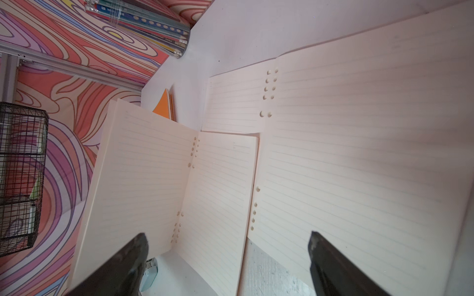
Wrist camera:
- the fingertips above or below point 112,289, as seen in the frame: above
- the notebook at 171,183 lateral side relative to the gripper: left
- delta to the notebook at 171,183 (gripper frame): left by 0.110 m, then down by 0.103 m, then forward by 0.183 m
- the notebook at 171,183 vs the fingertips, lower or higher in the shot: higher
